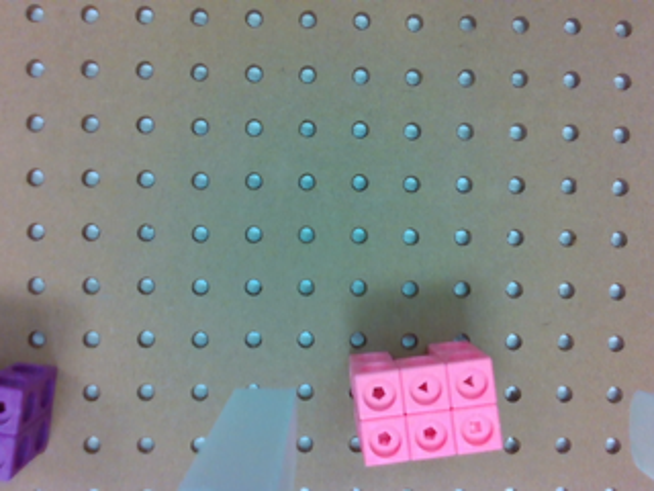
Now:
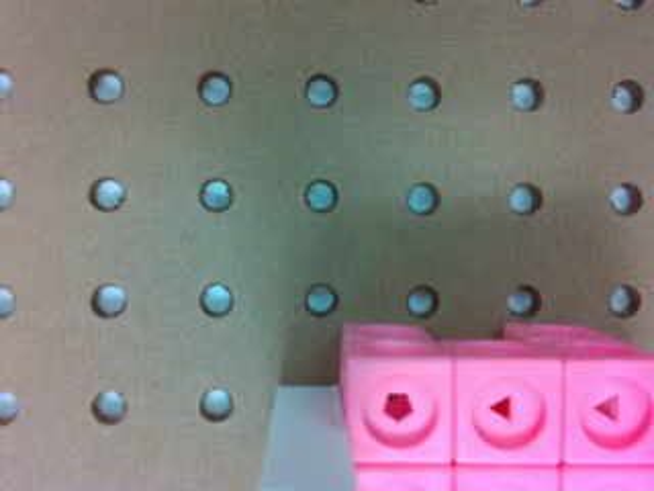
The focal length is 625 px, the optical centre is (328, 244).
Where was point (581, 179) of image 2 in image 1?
[491, 280]
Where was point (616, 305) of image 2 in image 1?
[510, 344]
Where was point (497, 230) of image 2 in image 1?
[448, 305]
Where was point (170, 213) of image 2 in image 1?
[283, 296]
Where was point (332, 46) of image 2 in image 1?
[364, 213]
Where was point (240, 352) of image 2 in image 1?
[317, 366]
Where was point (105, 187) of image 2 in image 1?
[251, 282]
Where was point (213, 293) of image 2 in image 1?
[303, 336]
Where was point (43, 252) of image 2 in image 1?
[222, 315]
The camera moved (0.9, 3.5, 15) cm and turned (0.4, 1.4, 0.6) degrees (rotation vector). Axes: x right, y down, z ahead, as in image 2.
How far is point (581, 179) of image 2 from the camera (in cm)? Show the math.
In image 1: (491, 280)
Lens distortion: small
Without the rotation = (491, 280) rotated by (-0.4, -1.4, -0.6) degrees = (475, 283)
Parallax in x = 475 - 581 = -106 px
Pixels from centre = 475 - 328 = 147 px
Depth = (focal length * move right - pixels from centre * move ahead) / parallax = (625 * 0.9 - 147 * 15) / (-106) = (562.5 - 2205) / (-106) = -1642.5 / (-106) = 15.5 cm
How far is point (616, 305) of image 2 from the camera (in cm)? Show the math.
In image 1: (510, 344)
Lens distortion: small
Without the rotation = (510, 344) rotated by (-0.4, -1.4, -0.6) degrees = (495, 346)
Parallax in x = 495 - 616 = -121 px
Pixels from centre = 495 - 328 = 167 px
Depth = (focal length * move right - pixels from centre * move ahead) / parallax = (625 * 0.9 - 167 * 15) / (-121) = (562.5 - 2505) / (-121) = -1942.5 / (-121) = 16.1 cm
